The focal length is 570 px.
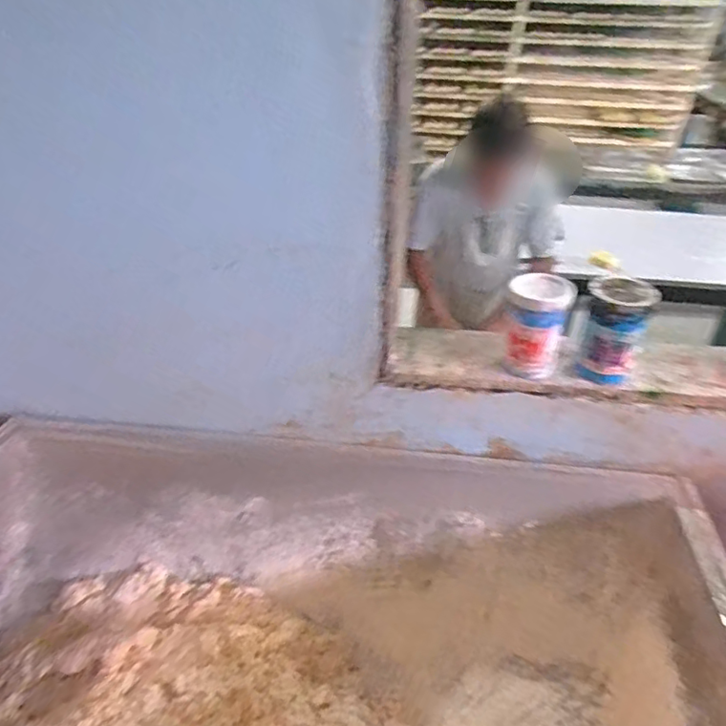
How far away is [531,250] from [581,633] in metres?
1.321

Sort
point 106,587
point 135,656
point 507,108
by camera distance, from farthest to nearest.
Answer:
point 507,108 → point 106,587 → point 135,656

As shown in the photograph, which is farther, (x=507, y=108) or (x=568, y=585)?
(x=507, y=108)

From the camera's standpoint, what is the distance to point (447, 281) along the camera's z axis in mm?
2002

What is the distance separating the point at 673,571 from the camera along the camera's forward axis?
0.922 meters

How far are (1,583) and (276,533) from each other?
524 millimetres

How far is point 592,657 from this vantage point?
0.952 m

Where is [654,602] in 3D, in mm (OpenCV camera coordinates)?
(484, 397, 939)

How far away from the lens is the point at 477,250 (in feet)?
6.341

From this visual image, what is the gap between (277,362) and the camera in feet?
3.104

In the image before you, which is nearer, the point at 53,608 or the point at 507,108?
the point at 53,608

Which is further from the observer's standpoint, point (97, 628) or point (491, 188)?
point (491, 188)

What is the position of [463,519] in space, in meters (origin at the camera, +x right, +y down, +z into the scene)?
(0.166, 0.258, 0.935)

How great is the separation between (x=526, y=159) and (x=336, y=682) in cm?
151.9

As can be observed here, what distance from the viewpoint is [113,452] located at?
3.450 feet

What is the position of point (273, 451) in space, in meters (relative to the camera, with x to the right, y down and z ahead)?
(-0.162, 0.160, 1.027)

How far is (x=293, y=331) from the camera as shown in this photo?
90.7 centimetres

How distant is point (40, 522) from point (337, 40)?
98.2cm

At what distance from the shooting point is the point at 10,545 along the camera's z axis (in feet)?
3.441

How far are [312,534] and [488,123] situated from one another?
1364 mm

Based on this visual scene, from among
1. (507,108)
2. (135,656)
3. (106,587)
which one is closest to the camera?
(135,656)

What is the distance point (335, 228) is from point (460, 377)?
1.008 ft

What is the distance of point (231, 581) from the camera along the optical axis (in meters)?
1.025
